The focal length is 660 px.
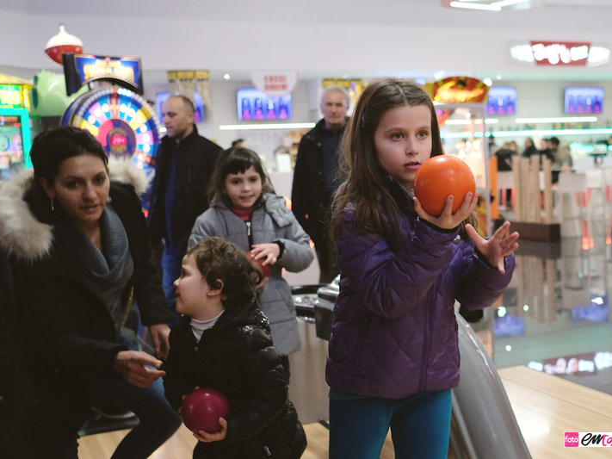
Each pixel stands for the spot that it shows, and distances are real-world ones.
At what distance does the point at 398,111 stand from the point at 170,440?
2.17 metres

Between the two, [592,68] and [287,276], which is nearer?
[287,276]

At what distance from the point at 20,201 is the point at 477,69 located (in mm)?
11756

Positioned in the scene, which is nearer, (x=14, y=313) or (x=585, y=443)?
(x=14, y=313)

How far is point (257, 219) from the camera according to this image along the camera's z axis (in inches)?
113

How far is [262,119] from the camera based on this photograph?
1315cm

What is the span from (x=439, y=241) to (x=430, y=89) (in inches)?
286

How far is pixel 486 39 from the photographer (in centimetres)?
1249

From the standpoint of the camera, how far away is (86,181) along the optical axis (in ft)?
6.64

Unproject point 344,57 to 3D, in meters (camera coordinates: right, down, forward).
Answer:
(0.67, -2.97, 11.38)

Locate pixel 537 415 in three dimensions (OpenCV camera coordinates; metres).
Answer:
(1.12, 0.90, 3.18)

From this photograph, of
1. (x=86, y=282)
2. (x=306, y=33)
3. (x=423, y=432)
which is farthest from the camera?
(x=306, y=33)

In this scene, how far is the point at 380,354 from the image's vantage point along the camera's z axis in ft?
4.85

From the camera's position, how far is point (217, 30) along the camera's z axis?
34.5 feet

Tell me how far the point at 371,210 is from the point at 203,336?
618 millimetres

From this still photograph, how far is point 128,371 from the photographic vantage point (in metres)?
1.85

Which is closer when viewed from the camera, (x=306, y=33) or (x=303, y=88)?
(x=306, y=33)

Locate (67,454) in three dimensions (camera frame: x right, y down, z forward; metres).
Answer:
(-0.73, 0.68, 2.02)

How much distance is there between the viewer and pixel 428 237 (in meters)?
1.31

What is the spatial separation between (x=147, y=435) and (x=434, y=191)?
1324mm

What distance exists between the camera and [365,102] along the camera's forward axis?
1.57 metres

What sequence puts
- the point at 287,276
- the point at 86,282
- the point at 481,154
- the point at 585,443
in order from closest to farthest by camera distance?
the point at 86,282 → the point at 585,443 → the point at 287,276 → the point at 481,154

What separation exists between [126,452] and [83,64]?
319 cm
